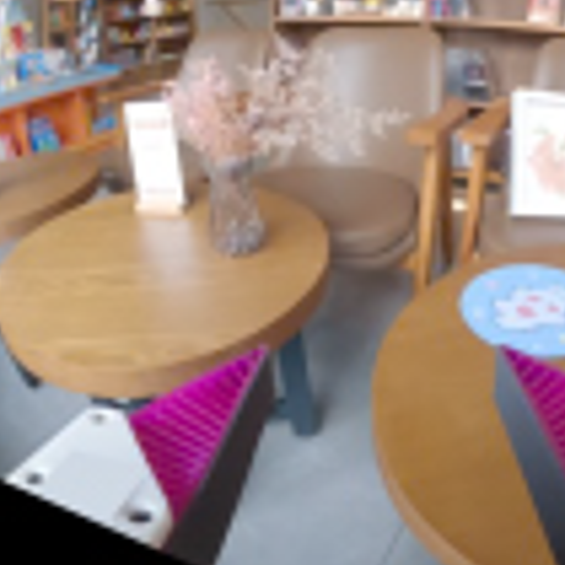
Prompt: distance camera the flower vase at (244, 121)
[cm] A rough figure will do. Format: JSON
Response: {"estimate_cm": 60}

Prompt: If I'm looking through this camera, how far away is the round wooden table at (465, 443), in cm? A rough figure will do. Format: JSON
Response: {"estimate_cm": 40}

Prompt: How far into the scene is the surface at (513, 67), counting from the camera, in cm? A rough figure will do. Format: JSON
Response: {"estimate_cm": 192}

Prompt: What depth does the camera see the surface at (169, 8) at, in cm? A rough figure will do. Format: JSON
Response: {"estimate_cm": 493}

Prompt: I want the one farther from the camera, the surface at (250, 400) or the surface at (99, 293). Format: JSON
Response: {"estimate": "surface at (99, 293)"}

Prompt: How far do you reckon the flower vase at (244, 121) is from the surface at (169, 8), in cm? A rough figure will do. Format: JSON
Response: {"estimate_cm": 545}

